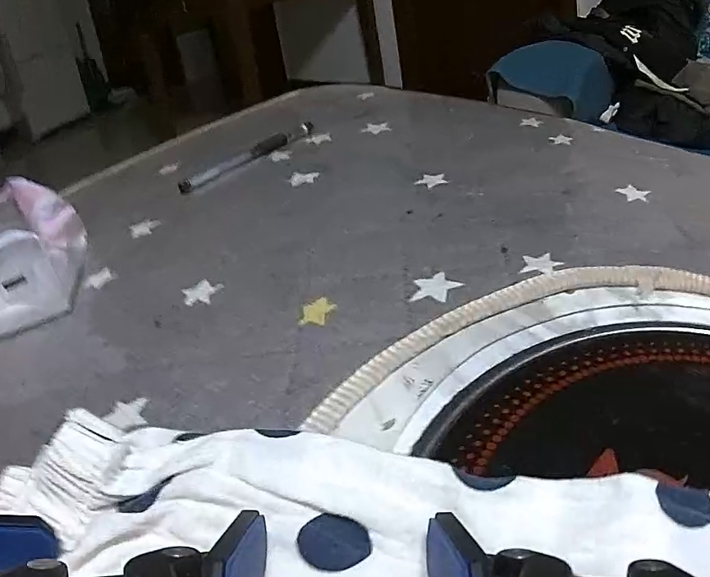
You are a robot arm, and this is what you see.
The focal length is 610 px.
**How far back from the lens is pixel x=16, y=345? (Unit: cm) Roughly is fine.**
Maybe 33 cm.

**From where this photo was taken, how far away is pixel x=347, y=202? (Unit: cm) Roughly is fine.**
I'd say 41 cm.

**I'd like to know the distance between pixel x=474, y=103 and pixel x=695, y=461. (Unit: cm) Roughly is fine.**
Close to 45 cm.

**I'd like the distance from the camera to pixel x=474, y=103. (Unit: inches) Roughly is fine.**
Pixel x=474, y=103 sits about 23 in away.

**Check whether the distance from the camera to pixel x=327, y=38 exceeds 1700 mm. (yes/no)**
Yes

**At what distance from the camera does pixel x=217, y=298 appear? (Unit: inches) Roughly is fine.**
Looks like 13 in.

